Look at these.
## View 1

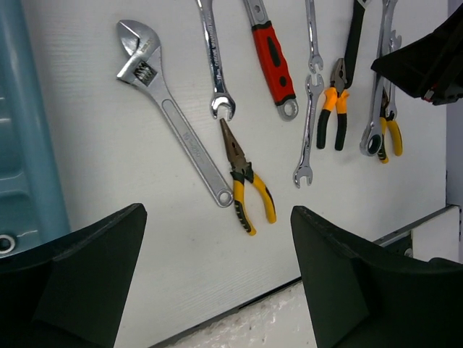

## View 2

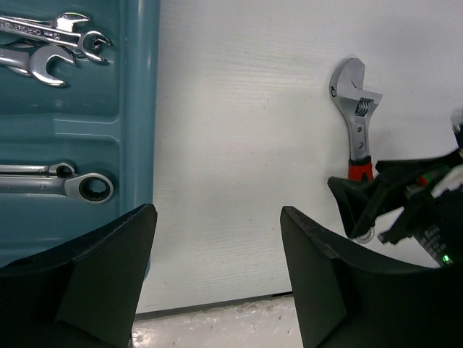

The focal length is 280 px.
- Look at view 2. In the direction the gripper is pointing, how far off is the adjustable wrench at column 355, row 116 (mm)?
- 191 millimetres
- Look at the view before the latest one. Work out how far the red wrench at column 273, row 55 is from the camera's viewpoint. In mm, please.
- 370 millimetres
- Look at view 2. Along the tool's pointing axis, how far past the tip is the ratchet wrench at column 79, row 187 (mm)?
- 82 millimetres
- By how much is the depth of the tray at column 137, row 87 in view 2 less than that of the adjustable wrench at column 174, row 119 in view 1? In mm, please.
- 138 millimetres
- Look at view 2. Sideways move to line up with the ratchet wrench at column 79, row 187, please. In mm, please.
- left: 138 millimetres
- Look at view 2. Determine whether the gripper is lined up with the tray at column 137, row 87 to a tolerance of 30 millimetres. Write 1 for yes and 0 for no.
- 0
